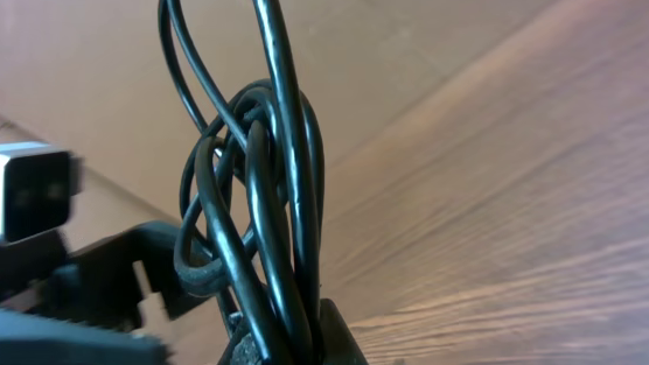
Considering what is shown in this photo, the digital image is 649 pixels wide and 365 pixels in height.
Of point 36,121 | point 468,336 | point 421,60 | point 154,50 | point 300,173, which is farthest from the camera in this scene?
point 36,121

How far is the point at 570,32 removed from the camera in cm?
47.6

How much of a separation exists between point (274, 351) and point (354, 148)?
714 mm

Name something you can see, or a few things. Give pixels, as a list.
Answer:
- cables [269, 204]

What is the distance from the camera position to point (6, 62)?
76.1cm

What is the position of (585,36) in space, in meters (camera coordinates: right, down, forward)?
(0.304, -0.170, 0.451)

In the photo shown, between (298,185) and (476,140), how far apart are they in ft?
1.547

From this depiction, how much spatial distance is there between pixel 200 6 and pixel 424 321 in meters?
0.574

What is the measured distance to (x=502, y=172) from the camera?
44.1 cm

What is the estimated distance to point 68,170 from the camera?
0.629ft

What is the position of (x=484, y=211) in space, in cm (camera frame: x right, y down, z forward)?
(17.8, 3.2, 43.0)

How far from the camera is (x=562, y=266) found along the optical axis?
1.098 ft

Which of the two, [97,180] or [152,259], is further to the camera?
[97,180]

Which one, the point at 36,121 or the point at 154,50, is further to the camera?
the point at 36,121

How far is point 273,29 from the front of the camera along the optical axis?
0.084 meters

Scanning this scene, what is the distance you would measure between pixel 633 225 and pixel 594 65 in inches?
7.96

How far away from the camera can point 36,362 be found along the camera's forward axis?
0.127 m

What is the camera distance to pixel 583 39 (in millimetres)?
454
